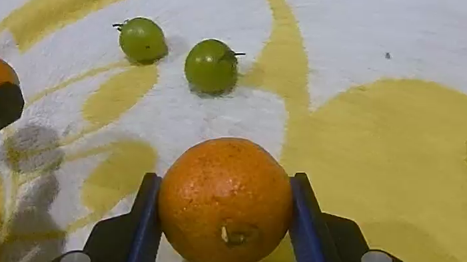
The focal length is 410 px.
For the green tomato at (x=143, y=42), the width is 0.03 meters.
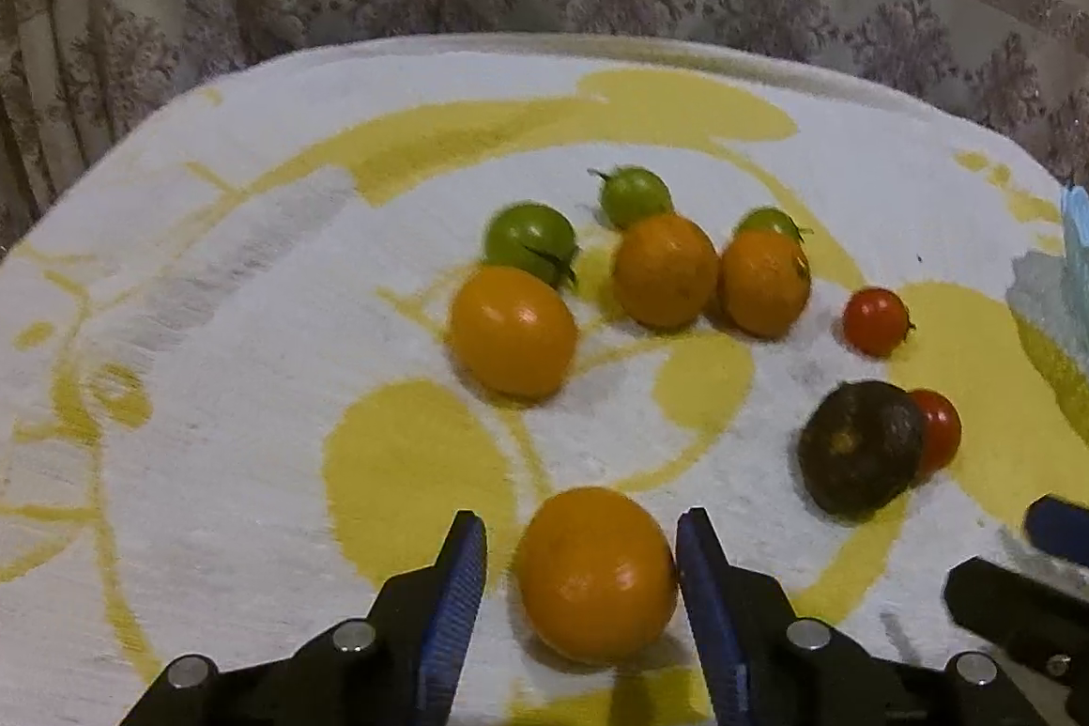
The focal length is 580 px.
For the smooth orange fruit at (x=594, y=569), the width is 0.03 meters.
